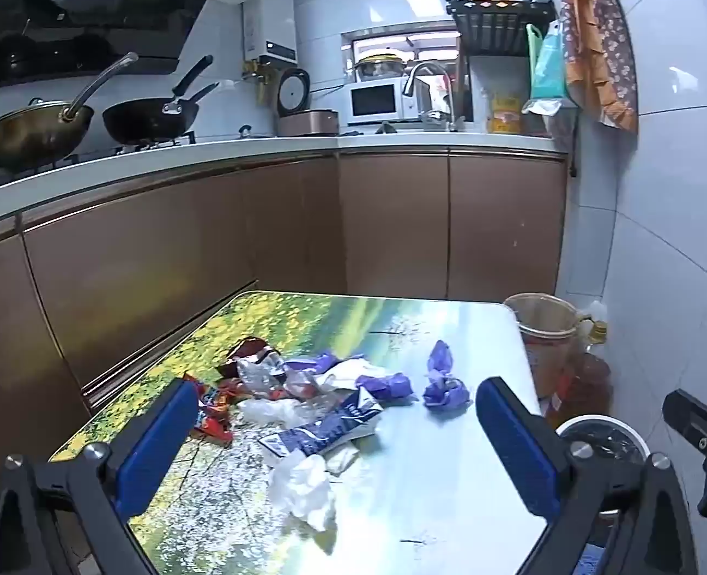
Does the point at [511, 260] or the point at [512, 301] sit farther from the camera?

The point at [511, 260] is more distant.

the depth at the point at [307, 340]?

55.0 centimeters, roughly.

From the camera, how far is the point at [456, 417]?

It's roughly 36.7 centimeters from the lens.

